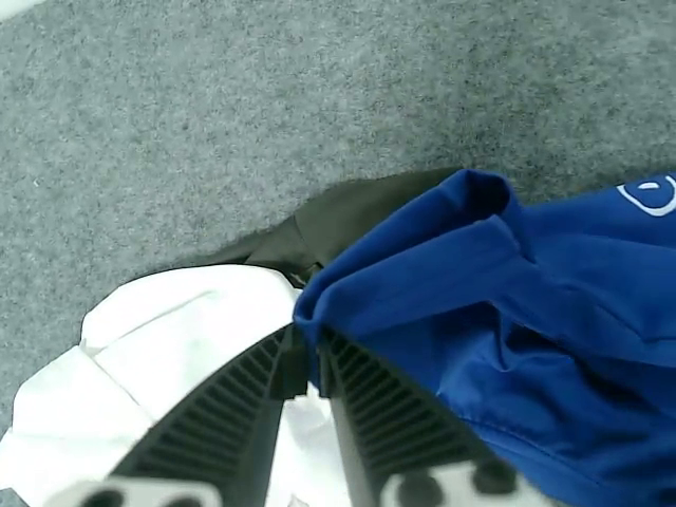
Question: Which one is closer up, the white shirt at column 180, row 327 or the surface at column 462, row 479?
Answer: The surface at column 462, row 479.

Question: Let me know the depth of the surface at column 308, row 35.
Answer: Around 0.301 m.

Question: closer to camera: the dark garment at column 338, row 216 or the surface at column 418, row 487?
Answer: The surface at column 418, row 487.

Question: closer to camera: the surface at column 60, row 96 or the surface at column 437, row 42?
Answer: The surface at column 437, row 42.

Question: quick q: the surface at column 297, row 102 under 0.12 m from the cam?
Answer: No.

